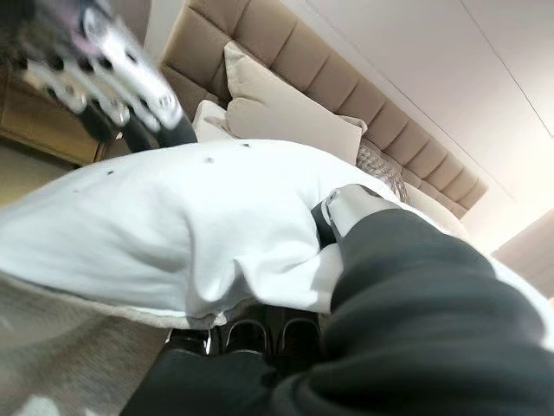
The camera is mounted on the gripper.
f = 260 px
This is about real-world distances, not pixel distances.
The straight-line distance between the spot at column 420, row 152 and the spot at column 22, row 122 is 5.3ft.
The straight-line distance between the spot at column 424, row 16 and the spot at column 217, row 27 is 3.0ft.
The straight-line distance between the spot at column 540, row 133 and the spot at column 523, row 127 is 0.5ft.
The distance between the lens and the spot at column 540, row 133 is 5.3ft.
The image puts the spot at column 529, row 120 at a depth of 5.1ft.
